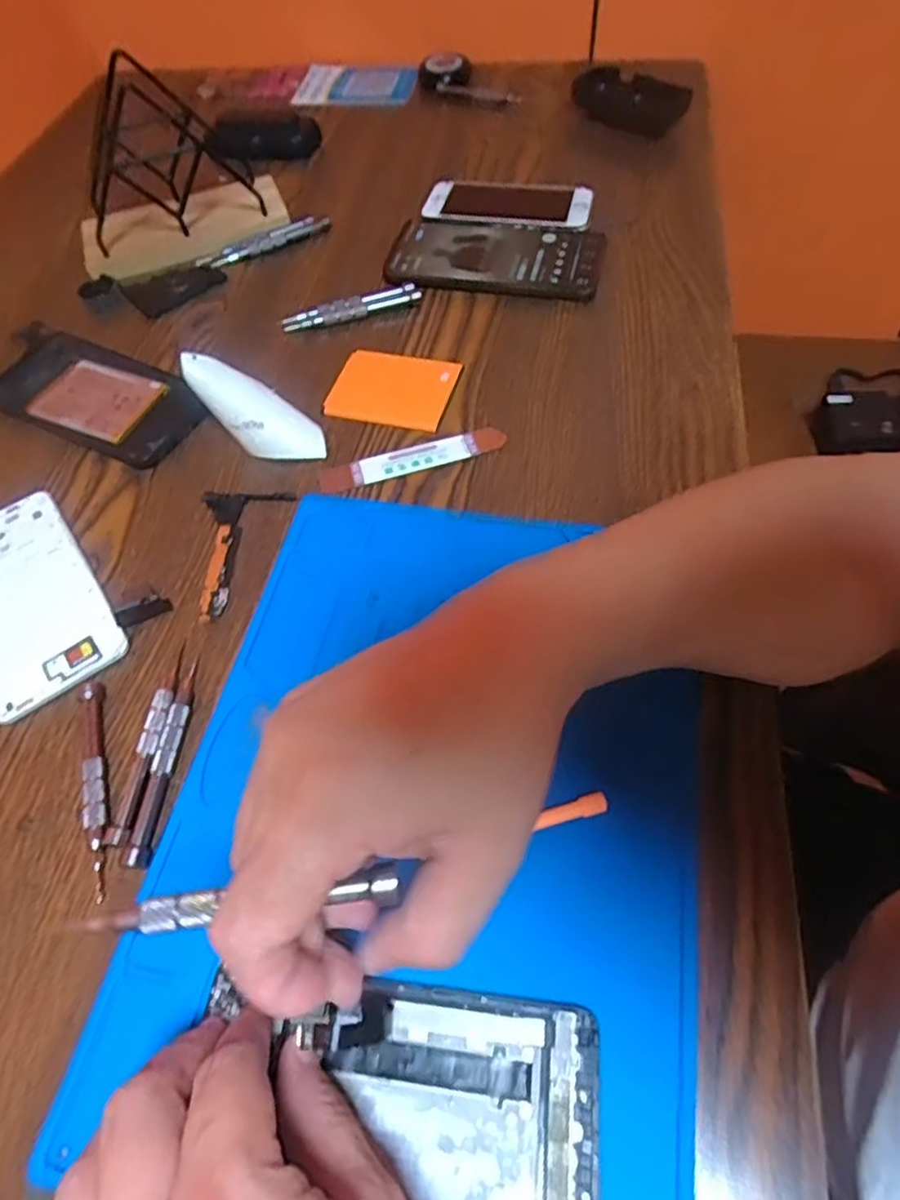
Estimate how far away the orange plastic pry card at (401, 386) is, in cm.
44.1
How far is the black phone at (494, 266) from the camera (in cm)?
50.6
